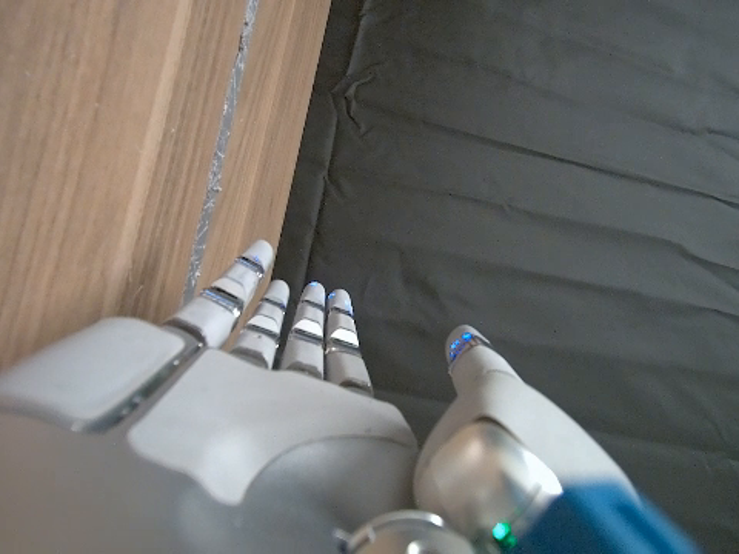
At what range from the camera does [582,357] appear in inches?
20.81

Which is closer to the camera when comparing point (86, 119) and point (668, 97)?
point (86, 119)

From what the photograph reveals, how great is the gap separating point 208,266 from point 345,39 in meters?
0.435

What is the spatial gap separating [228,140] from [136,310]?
141mm

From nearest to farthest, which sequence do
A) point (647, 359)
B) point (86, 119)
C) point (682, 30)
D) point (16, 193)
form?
point (16, 193) → point (86, 119) → point (647, 359) → point (682, 30)

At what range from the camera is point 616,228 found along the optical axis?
550mm

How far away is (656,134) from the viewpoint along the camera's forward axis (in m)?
0.568

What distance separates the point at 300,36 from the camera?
1.354 ft

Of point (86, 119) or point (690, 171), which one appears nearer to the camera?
point (86, 119)

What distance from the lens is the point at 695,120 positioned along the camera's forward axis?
574 millimetres

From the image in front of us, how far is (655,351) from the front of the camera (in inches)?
21.19

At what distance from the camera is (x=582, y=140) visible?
55.8cm

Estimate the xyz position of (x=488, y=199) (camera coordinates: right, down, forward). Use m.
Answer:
(0.181, -0.109, 0.539)

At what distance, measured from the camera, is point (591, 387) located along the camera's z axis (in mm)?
526

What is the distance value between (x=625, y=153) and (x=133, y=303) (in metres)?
0.678

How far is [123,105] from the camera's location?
0.498ft

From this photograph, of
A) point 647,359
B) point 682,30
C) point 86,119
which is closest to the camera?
point 86,119

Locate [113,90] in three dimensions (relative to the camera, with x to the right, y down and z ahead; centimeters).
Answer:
(-10.9, -7.3, 14.4)

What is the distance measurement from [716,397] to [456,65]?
2.022 feet

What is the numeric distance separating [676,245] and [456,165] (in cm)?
36.1

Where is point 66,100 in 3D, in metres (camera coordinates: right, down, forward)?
(-0.110, -0.059, 0.123)

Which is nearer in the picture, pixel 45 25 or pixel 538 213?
pixel 45 25

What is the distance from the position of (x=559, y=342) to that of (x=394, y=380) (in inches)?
10.03
